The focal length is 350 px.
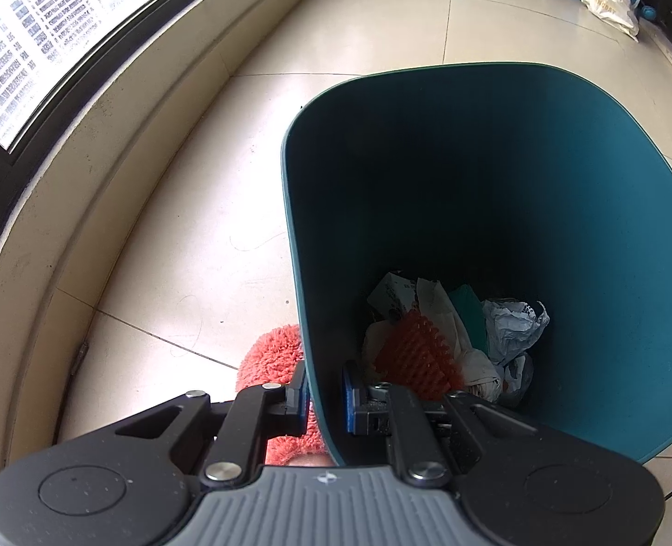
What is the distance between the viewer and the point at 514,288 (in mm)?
329

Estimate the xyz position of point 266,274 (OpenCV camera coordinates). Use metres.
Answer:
(-0.091, 0.001, 0.455)

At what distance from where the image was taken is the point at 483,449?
63mm

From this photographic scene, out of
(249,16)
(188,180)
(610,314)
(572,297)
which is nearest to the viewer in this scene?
(610,314)

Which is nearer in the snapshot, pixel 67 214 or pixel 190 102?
pixel 67 214

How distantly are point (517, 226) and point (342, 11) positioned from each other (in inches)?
32.41

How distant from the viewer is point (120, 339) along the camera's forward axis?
0.457 metres

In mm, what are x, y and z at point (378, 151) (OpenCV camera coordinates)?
(28, -79, 218)

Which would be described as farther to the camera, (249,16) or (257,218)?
(249,16)

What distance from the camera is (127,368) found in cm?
43.5

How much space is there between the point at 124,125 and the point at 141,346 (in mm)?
361

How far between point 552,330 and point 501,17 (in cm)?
86.6

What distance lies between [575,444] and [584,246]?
22.3cm

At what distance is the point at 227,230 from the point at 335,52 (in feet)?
1.550

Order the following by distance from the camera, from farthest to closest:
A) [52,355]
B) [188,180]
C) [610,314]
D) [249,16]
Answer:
[249,16], [188,180], [52,355], [610,314]

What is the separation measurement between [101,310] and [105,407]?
16.4 centimetres

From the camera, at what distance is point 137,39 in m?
0.442

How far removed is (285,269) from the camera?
1.488ft

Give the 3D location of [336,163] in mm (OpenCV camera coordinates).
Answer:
(0, -64, 200)

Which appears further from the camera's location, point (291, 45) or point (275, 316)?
point (291, 45)

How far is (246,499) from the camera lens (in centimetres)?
5.1

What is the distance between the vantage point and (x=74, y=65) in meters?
0.379

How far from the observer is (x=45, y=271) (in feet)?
1.251
